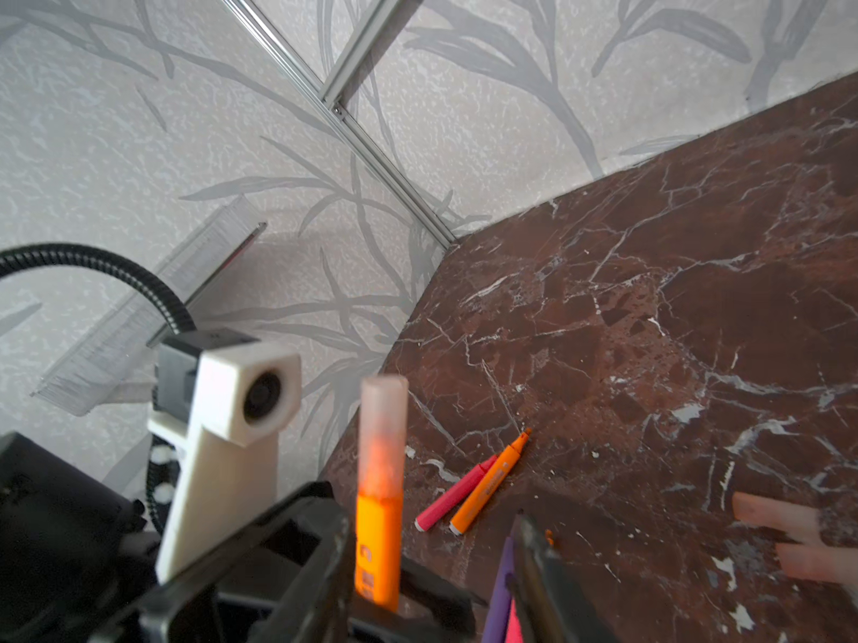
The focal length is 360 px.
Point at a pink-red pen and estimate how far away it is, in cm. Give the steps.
Position in the image: (458, 492)
Opposite edges: (417, 528), (496, 458)
Size in pixels = sqrt((496 - 417)^2 + (528 - 458)^2) = 106 px
Physical size ≈ 11.5 cm
Distance = focal length * physical size / size in pixels = 360 * 11.5 / 106 = 39.1 cm
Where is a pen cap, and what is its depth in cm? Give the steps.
Position in the image: (383, 391)
Opposite edges: (358, 435), (405, 437)
Size in pixels = sqrt((405 - 358)^2 + (437 - 435)^2) = 47 px
Physical size ≈ 1.4 cm
Distance = focal length * physical size / size in pixels = 360 * 1.4 / 47 = 10.7 cm
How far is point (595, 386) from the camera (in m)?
0.357
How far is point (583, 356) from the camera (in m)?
0.389
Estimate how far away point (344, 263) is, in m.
0.778
